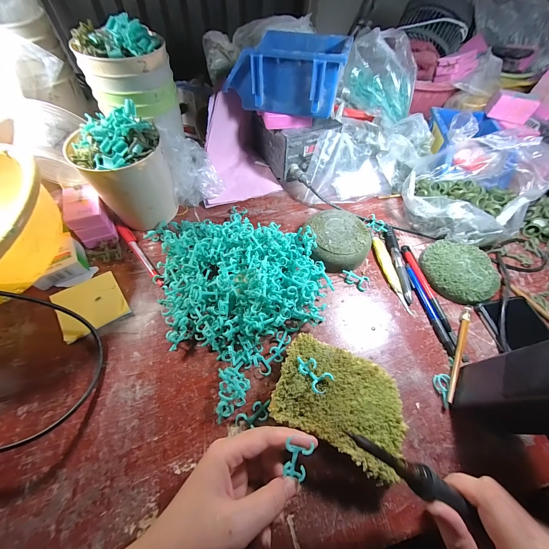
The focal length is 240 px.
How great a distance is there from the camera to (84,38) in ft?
0.959

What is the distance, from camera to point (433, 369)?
0.303 meters

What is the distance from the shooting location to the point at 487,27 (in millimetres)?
603

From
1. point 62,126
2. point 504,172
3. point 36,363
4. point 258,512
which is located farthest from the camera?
point 504,172

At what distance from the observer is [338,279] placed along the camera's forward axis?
367 mm

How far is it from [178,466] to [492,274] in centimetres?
46.9

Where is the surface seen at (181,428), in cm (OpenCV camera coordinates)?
(-9.9, 16.2, 25.8)

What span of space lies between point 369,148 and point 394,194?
0.339 feet

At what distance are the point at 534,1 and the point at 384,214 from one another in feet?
2.246

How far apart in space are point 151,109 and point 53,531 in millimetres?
476

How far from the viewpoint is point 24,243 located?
0.877ft

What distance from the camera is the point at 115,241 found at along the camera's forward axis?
1.209 ft

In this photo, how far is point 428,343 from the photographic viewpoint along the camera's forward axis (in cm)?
32.1

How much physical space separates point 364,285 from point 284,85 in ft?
1.044

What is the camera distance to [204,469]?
0.190m

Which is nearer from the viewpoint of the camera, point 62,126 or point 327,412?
point 327,412

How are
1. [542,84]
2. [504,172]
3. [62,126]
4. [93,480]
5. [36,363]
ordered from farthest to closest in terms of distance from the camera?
[542,84]
[504,172]
[62,126]
[36,363]
[93,480]

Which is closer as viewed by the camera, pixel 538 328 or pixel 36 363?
pixel 36 363

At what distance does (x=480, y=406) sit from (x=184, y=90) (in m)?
0.646

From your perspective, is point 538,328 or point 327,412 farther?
point 538,328

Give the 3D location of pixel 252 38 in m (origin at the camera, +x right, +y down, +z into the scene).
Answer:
(-0.040, -0.428, 0.444)

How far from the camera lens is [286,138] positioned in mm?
397

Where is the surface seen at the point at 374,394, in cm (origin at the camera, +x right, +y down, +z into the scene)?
(10.2, 12.3, 25.1)
